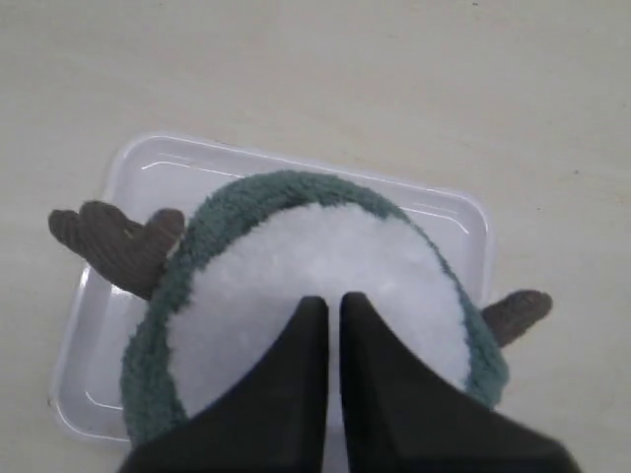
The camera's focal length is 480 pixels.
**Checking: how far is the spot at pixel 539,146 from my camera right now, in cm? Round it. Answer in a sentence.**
The camera sees the spot at pixel 539,146 at a depth of 37 cm.

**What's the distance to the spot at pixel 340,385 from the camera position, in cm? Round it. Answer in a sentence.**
The spot at pixel 340,385 is at a depth of 12 cm.

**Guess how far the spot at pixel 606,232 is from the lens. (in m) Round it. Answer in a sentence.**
The distance between the lens and the spot at pixel 606,232 is 0.36 m.

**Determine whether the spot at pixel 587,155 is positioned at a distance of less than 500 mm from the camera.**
Yes

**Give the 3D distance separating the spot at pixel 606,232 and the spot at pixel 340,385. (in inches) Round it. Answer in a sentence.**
The estimated distance from the spot at pixel 340,385 to the spot at pixel 606,232 is 13 in.

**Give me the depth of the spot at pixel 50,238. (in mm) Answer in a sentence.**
The range from the camera to the spot at pixel 50,238 is 312 mm.

